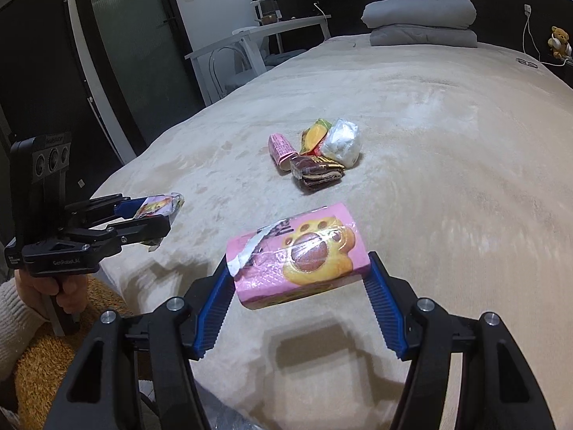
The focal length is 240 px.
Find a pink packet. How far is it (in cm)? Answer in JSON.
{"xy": [314, 252], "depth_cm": 10.2}
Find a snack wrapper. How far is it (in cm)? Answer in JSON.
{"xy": [166, 205], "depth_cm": 18.7}
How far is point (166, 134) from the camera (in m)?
0.64
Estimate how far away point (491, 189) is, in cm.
22.3
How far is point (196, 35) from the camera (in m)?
1.38
